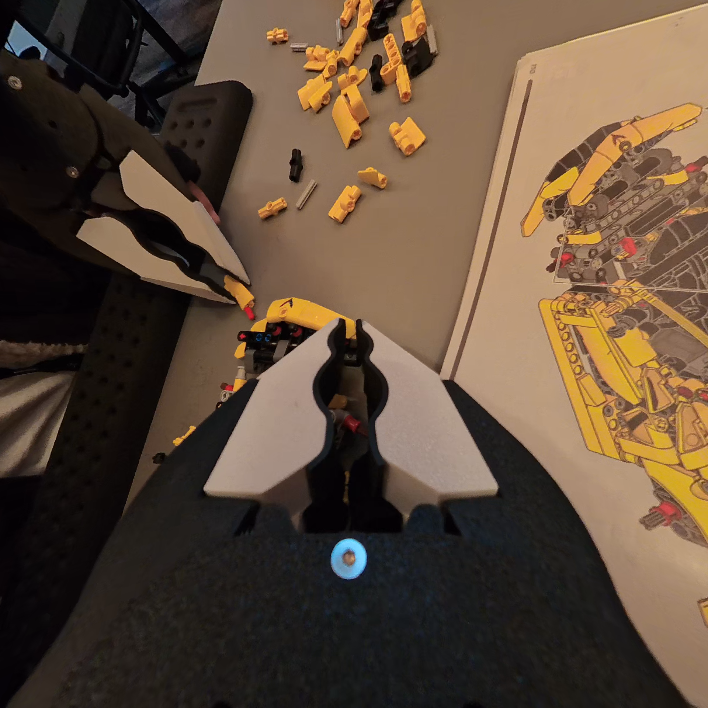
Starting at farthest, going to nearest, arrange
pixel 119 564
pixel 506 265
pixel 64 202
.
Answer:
pixel 64 202, pixel 506 265, pixel 119 564

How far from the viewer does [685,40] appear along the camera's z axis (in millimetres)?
131

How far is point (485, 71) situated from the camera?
177mm

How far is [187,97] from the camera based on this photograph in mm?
299

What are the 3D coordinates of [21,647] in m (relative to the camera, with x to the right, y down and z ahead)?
(-0.279, 0.247, 0.249)

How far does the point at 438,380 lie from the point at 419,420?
1.9 centimetres

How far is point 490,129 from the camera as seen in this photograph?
169mm

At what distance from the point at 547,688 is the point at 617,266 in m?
0.147

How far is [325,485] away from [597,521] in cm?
9.3

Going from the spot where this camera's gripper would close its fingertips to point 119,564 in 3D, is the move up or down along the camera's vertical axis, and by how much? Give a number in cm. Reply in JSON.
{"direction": "down", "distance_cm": 5.2}

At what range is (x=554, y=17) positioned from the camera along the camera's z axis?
0.535ft

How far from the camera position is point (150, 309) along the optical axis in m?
0.265

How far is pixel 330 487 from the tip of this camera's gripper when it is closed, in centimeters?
9.0

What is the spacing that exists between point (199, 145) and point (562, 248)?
1.046 feet

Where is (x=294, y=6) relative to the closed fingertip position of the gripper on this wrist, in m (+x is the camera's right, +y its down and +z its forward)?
(-0.057, -0.319, 0.133)

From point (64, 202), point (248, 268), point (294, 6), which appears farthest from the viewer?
point (294, 6)

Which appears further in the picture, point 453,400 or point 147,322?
point 147,322

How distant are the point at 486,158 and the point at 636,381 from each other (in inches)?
5.35

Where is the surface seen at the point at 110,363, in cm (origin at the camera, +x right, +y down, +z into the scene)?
(-22.3, 0.9, 27.2)

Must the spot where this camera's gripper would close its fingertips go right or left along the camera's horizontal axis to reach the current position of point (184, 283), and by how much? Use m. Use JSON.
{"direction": "left", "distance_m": 0.122}

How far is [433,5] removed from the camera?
20.4 centimetres

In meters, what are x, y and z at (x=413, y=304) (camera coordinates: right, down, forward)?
(0.034, -0.029, 0.171)

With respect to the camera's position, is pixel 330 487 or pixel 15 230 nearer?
pixel 330 487

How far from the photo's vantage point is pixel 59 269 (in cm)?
28.1

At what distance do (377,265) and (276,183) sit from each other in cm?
13.3

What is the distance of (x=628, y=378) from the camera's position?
11.1 centimetres

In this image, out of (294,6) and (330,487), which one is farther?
(294,6)
